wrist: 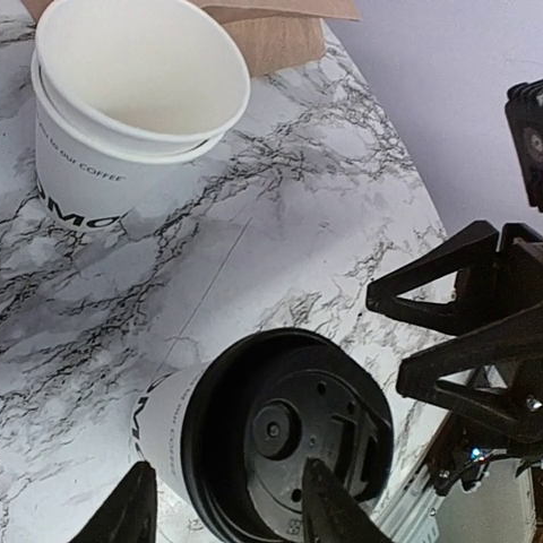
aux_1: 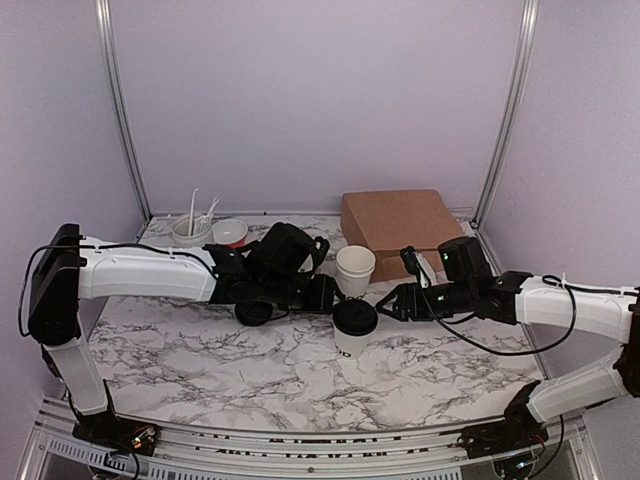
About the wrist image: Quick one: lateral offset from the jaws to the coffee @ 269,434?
The arm's lateral step to align the jaws with the coffee @ 269,434 is 1.3 centimetres right.
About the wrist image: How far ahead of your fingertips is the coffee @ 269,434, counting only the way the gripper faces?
For the fingertips to be even with the coffee @ 269,434, the arm must advance 2.0 centimetres.
